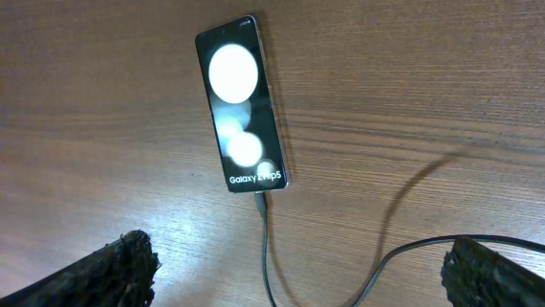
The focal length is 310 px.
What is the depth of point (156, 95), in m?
0.351
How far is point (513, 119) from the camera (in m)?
0.225
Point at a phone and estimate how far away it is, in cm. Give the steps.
Pixel: (228, 45)
Endpoints: (224, 24), (260, 190)
Apparent size = sqrt((260 - 224)**2 + (190 - 24)**2) = 170 px
Physical size ~ 16.5 cm
Depth = focal length * physical size / apparent size = 310 * 16.5 / 170 = 30.1 cm
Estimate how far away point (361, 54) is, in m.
0.260
